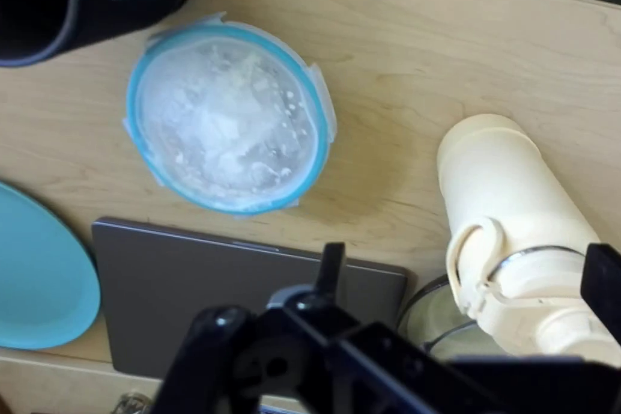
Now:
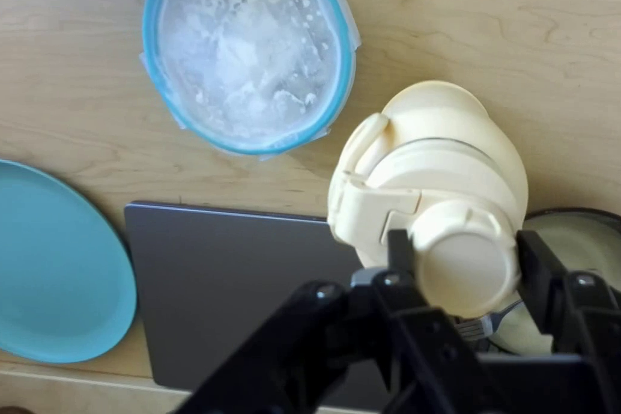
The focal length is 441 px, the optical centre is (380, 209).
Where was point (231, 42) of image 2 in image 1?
[214, 117]
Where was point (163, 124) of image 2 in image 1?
[134, 152]
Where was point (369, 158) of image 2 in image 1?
moved
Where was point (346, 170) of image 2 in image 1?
moved
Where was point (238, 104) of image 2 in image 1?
[216, 169]
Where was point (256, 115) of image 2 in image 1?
[233, 179]
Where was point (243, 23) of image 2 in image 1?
[228, 103]
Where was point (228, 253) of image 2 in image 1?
[194, 271]
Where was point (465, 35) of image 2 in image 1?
[431, 113]
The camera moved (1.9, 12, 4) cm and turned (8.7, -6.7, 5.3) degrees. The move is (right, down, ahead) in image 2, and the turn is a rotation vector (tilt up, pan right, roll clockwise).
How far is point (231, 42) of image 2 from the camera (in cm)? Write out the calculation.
In image 1: (214, 117)
Lens distortion: small
With the camera's turn undone = (214, 117) rotated by (-8.7, 6.7, -5.3) degrees = (269, 200)
Disparity in y = 200 − 42 = 158 px
Pixels from centre = 200 − 209 = -9 px
Depth = (focal length × move down − pixels from centre × move ahead) / disparity = (441 × 12 − (-9) × 4) / 158 = (5292 − (-36)) / 158 = 5328 / 158 = 33.7 cm
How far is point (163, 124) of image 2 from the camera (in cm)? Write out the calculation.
In image 1: (134, 152)
Lens distortion: small
With the camera's turn undone = (134, 152) rotated by (-8.7, 6.7, -5.3) degrees = (198, 240)
Disparity in y = 240 − 124 = 116 px
Pixels from centre = 240 − 209 = 31 px
Depth = (focal length × move down − pixels from centre × move ahead) / disparity = (441 × 12 − 31 × 4) / 116 = (5292 − 124) / 116 = 5168 / 116 = 44.6 cm
